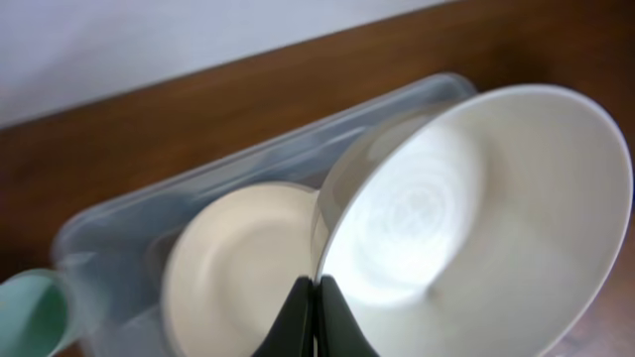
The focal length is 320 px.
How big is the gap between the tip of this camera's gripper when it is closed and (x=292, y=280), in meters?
0.283

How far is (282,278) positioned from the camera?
0.363 metres

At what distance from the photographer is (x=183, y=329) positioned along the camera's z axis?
0.309 metres

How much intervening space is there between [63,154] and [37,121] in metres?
0.056

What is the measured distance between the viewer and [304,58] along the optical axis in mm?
463

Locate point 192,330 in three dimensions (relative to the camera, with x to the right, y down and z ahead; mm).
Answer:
(-125, 150, 316)

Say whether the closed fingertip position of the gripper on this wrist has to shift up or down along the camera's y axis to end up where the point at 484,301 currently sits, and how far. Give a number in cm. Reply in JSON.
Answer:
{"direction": "down", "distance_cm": 2.4}

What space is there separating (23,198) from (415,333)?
1.506 ft

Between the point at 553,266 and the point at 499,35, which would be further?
the point at 499,35

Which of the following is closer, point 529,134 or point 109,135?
point 529,134

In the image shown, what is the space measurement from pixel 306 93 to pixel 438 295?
0.350 meters

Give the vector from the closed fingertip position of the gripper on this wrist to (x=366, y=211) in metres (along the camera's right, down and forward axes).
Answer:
(0.021, -0.020, 0.043)

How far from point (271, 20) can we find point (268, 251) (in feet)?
0.936

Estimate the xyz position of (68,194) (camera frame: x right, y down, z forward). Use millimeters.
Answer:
(-301, 19, 384)

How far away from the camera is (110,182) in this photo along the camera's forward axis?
0.393 metres

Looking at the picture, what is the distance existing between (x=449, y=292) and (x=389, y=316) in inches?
1.32

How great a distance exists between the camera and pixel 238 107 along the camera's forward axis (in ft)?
1.425

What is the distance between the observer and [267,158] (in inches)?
11.84

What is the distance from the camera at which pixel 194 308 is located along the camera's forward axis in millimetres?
328

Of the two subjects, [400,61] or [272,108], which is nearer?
[272,108]

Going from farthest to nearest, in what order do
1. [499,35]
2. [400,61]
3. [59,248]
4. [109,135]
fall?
1. [499,35]
2. [400,61]
3. [109,135]
4. [59,248]

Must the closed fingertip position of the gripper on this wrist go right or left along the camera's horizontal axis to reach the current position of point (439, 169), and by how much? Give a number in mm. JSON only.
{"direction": "right", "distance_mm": 54}

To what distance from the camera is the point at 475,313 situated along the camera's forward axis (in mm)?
148

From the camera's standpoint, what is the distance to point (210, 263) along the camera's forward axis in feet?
1.139

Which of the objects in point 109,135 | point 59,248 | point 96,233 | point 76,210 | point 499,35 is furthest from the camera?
point 499,35

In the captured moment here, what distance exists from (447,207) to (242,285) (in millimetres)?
269

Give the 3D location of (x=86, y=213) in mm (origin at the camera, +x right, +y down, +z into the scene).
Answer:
(-185, 27, 255)
